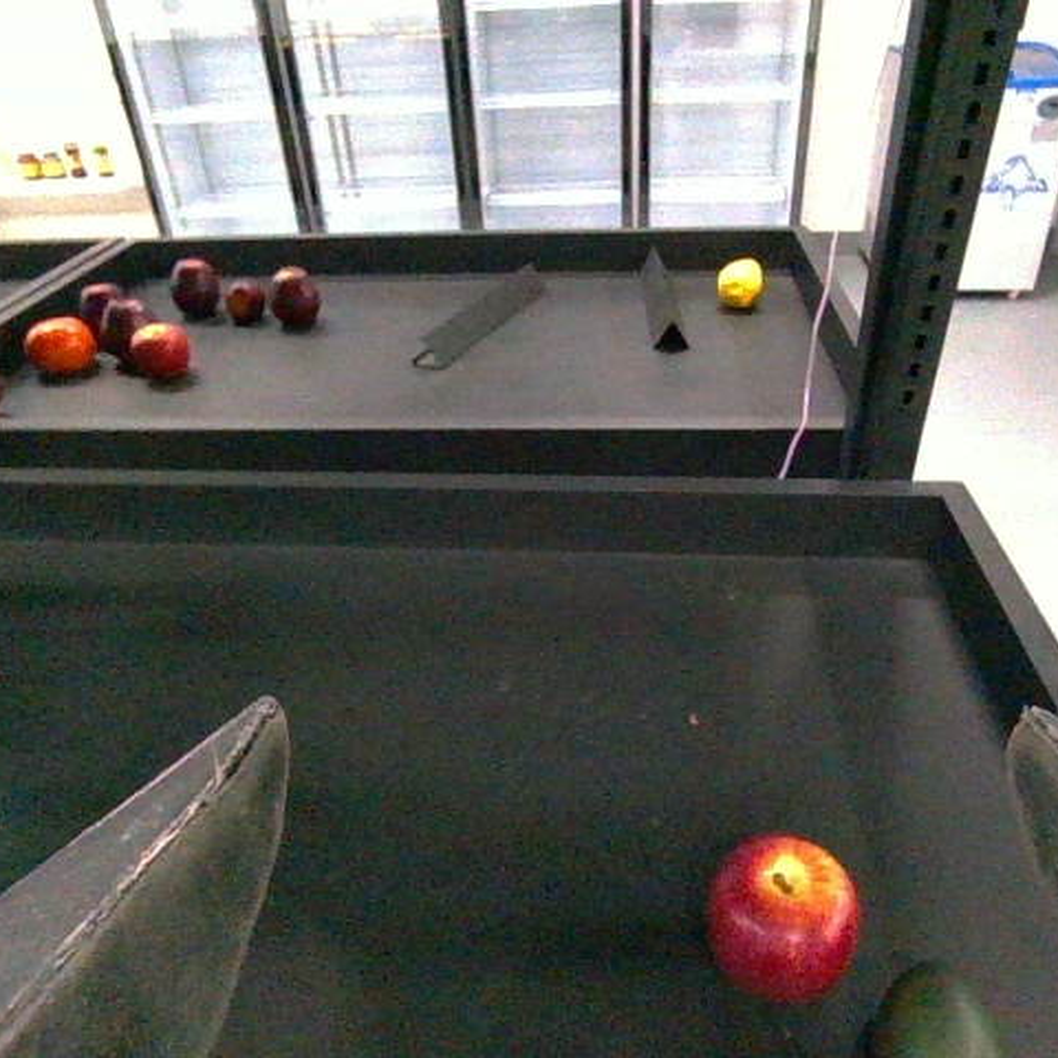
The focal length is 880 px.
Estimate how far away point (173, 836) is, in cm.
7.5
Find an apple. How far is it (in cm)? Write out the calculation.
Position in the image: (783, 915)
Edge pixels: (784, 834), (784, 1001)
Apparent span = 1001 - 834 = 167 px
Actual span ~ 8.2 cm
Depth = focal length * actual span / apparent span = 880 * 8.2 / 167 = 43.2 cm
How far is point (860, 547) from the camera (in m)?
0.802
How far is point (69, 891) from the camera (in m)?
0.070
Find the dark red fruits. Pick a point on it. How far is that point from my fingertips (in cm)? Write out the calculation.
Where the fingertips would meet: pixel (644, 737), depth ~ 10.0 cm
Dark red fruits: pixel (159, 349), depth ~ 116.6 cm
Forward = object depth - fingertip depth = 116.6 - 10.0 = 106.6 cm
Right of the fingertips ~ -56.3 cm
Down from the fingertips ~ -27.7 cm
Total distance = sqrt(forward**2 + right**2 + down**2) = sqrt(106.6**2 + (-56.3)**2 + (-27.7)**2) = 123.7 cm
